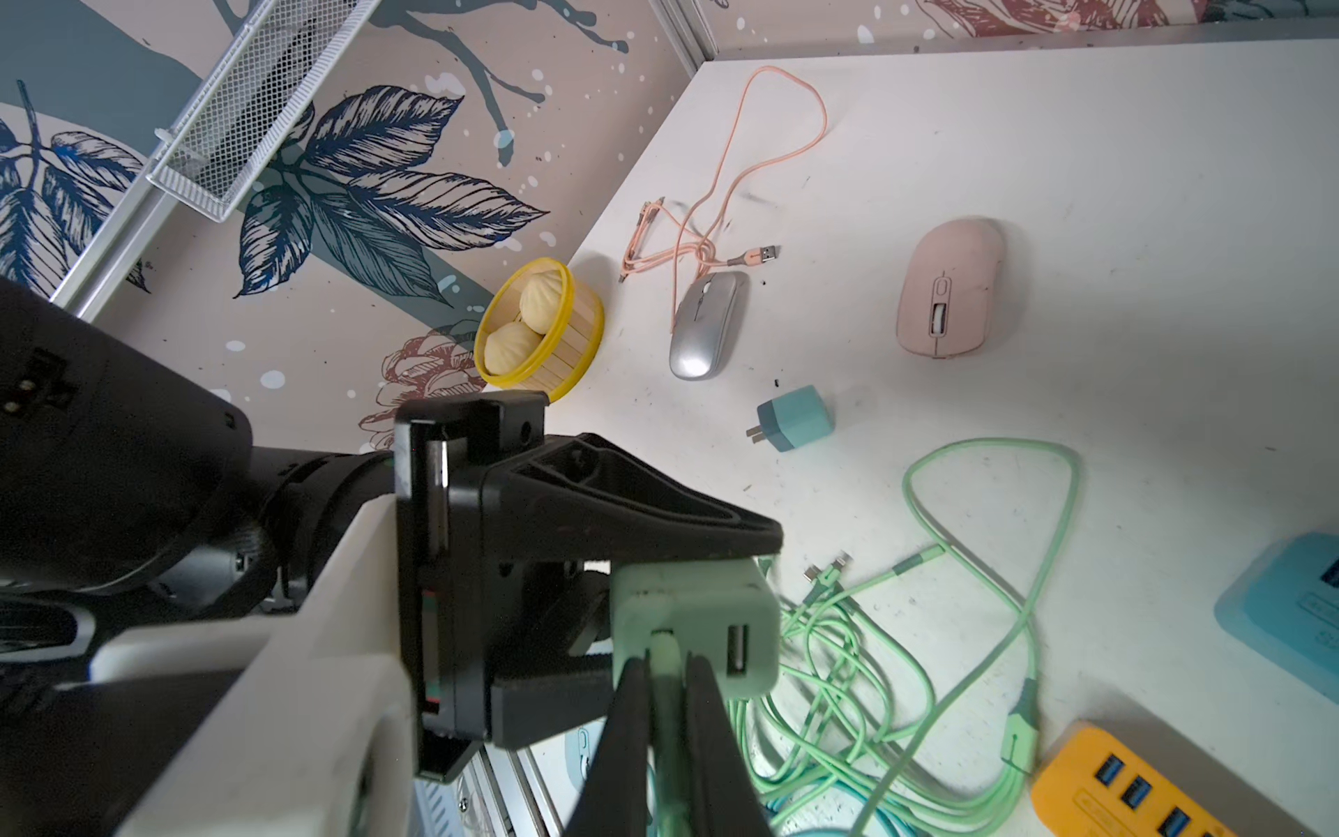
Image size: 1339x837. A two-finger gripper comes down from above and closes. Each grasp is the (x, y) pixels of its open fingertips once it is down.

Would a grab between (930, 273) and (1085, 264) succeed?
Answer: No

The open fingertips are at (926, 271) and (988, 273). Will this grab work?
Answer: No

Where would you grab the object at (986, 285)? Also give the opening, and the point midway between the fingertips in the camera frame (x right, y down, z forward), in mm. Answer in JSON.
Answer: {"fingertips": [[895, 295], [1015, 293]], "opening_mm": 76, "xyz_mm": [209, -81, 344]}

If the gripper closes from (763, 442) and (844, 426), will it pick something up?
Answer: Yes

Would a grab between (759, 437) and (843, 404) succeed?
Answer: Yes

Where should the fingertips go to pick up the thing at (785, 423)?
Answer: [[756, 446], [848, 400]]

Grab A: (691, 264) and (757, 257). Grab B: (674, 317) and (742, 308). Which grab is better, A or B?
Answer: B

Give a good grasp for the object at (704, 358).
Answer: [[668, 329], [740, 326]]

